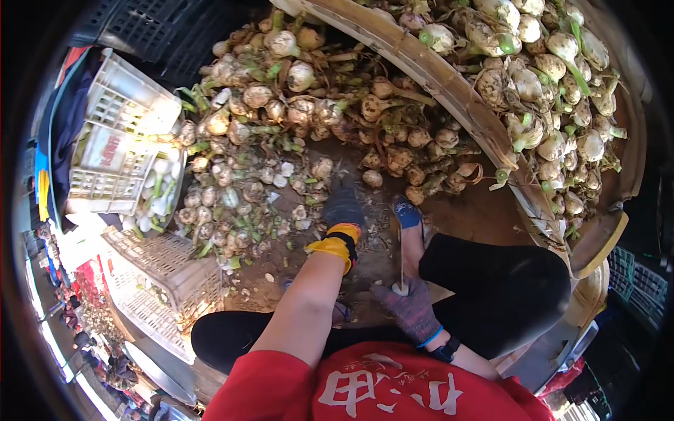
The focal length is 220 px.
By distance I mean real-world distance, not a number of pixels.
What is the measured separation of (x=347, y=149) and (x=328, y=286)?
14.98 inches

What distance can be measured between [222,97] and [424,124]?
493 mm

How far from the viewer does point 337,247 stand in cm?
42.1

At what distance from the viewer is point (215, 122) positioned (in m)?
0.379

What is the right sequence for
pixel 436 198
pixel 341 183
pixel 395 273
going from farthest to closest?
pixel 395 273
pixel 436 198
pixel 341 183

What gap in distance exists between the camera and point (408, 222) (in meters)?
0.570

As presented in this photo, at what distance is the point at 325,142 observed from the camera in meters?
0.559

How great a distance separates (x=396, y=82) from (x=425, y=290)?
41.7 centimetres

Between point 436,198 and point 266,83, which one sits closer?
point 266,83

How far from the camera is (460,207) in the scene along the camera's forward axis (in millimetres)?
585

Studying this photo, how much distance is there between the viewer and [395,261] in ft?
2.112

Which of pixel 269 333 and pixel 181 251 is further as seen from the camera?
pixel 181 251

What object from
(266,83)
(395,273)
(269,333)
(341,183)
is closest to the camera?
(269,333)

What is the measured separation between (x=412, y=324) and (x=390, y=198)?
0.389 m

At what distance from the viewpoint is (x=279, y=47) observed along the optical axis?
26.6 centimetres

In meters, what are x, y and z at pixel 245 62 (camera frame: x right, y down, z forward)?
(-0.176, -0.265, 0.263)

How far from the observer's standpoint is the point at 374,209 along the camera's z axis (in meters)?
0.611

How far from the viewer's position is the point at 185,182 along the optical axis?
568 millimetres

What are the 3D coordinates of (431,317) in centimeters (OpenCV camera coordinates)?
(13.1, 15.7, 29.5)

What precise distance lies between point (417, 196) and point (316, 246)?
0.954ft

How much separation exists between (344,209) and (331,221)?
0.041m

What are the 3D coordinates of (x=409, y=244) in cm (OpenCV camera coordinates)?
(16.1, 6.9, 54.7)

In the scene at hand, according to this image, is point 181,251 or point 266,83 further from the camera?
point 181,251
